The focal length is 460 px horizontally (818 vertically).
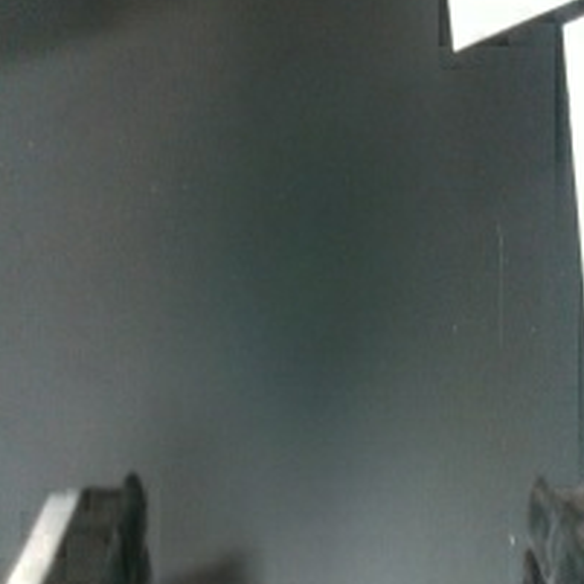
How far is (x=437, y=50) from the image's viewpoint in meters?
0.168

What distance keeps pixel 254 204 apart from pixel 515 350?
109 millimetres

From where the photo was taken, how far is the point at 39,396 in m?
0.157

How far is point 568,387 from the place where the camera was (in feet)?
0.611

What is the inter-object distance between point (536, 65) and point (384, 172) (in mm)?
64

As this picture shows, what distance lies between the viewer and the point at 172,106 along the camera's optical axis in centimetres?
15.6

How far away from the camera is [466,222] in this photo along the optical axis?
0.174m

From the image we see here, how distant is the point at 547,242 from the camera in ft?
0.590

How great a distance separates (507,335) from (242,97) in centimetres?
11.5

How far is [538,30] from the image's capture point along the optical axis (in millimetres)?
173

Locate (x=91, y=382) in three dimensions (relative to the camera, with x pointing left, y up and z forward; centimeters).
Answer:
(6.8, -1.7, 15.9)

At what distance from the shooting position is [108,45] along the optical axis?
0.152 m

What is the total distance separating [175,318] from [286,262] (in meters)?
0.040

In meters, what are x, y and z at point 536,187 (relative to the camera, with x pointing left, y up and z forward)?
(-0.096, 0.023, 0.177)

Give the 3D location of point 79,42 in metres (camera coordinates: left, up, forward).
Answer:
(0.069, 0.046, 0.150)

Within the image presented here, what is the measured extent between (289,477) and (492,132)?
0.350 ft

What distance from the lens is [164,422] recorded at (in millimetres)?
164

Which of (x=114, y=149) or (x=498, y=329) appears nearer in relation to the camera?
(x=114, y=149)

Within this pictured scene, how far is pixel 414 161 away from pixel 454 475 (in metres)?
0.072
